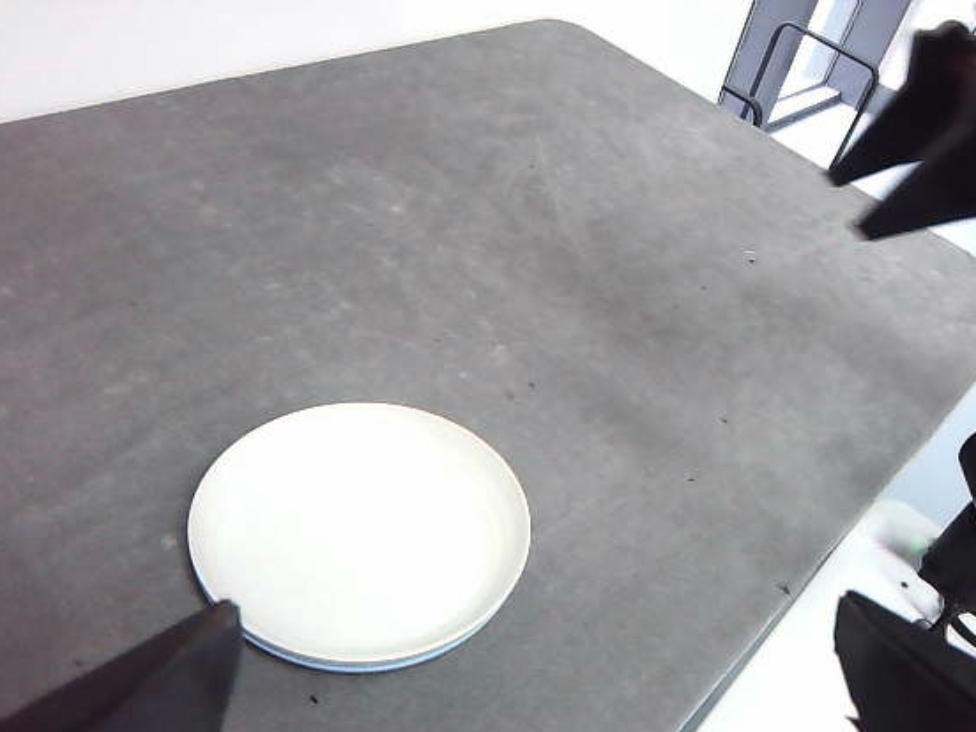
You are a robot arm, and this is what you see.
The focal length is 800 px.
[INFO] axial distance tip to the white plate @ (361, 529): 357 mm
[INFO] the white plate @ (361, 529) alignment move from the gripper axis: 118 mm to the left; 174 mm down
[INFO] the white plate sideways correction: 118 mm to the left
